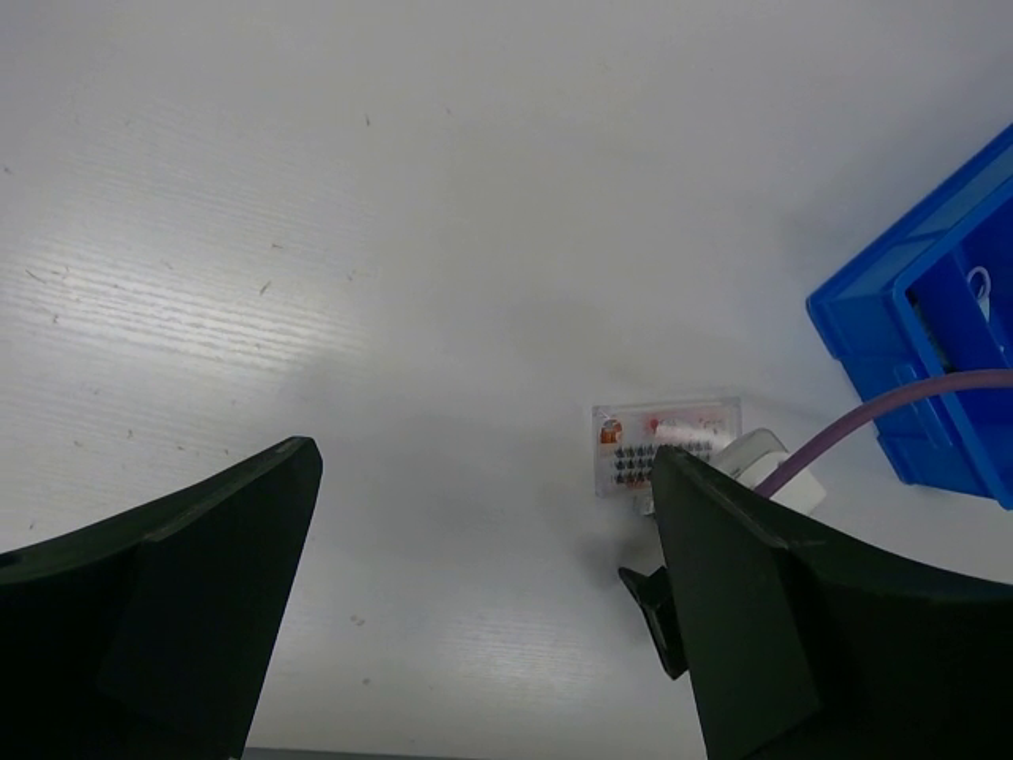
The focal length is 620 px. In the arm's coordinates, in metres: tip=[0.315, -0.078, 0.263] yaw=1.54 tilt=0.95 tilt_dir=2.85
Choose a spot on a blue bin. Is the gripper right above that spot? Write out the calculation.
Blue bin: at (952, 439)
Spot straight below the gripper: (365, 420)
Error right in the image ≈ 0.405 m
Error up in the image ≈ -0.015 m
Image right, in the arm's axes = (cos(yaw), sin(yaw)) = (cos(1.54), sin(1.54)) = (0.031, 1.000)
Image up, in the arm's axes = (-sin(yaw), cos(yaw)) = (-1.000, 0.031)
Move = error right × image right + error up × image up = 0.405 × (0.031, 1.000) + (-0.015) × (-1.000, 0.031) = (0.028, 0.405) m
Goal = tip + move = (0.315, -0.078) + (0.028, 0.405) = (0.343, 0.327) m
Distance to move = √(0.028² + 0.405²) = 0.406 m
Lined up (within 0.02 m)? 0.406 ≥ 0.02, so no
